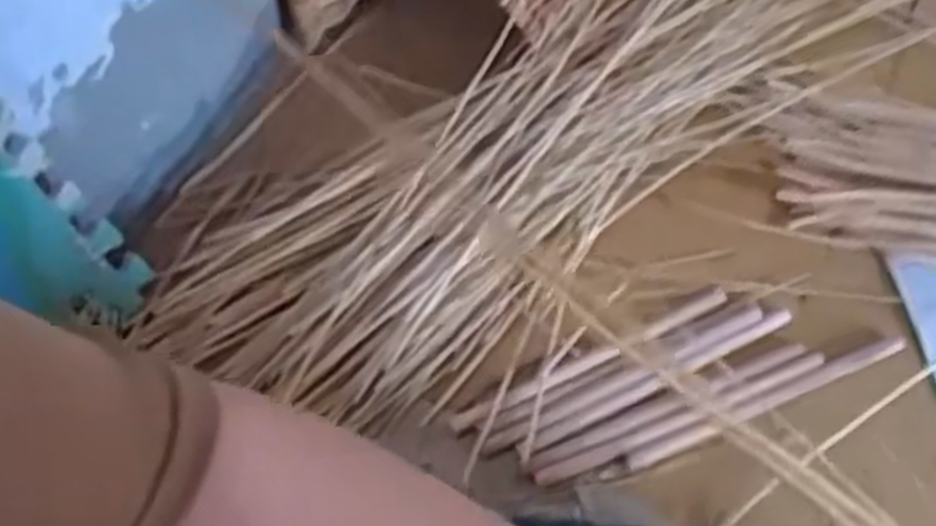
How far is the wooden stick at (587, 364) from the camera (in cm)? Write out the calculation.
Edge pixels: (450, 427), (724, 291)
Real size ≈ 27.2 cm
Apparent size = √((724 − 450)² + (427 − 291)²) = 306 px
Focal length ≈ 1040 px
Distance = focal length × real size / apparent size = 1040 × 27.2 / 306 = 92.4 cm
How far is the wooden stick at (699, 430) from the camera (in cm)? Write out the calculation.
Edge pixels: (548, 486), (886, 339)
Real size ≈ 32.2 cm
Apparent size = √((886 − 548)² + (486 − 339)²) = 369 px
Distance = focal length × real size / apparent size = 1040 × 32.2 / 369 = 90.8 cm
